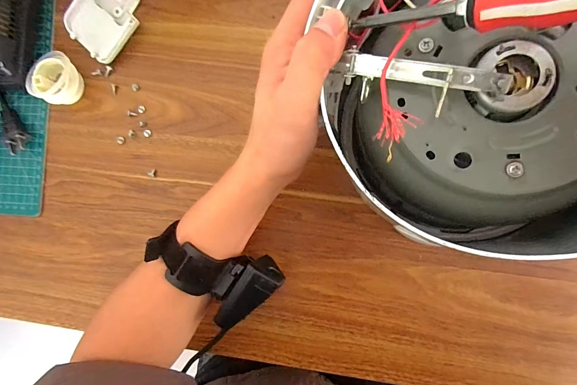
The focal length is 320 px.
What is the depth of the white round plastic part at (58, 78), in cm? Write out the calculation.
Opposite edges: (25, 83), (84, 83)
Physical size ≈ 6.3 cm
Size in pixels = 84 - 25 = 59 px
Depth = focal length × physical size / size in pixels = 320 × 6.3 / 59 = 34.2 cm
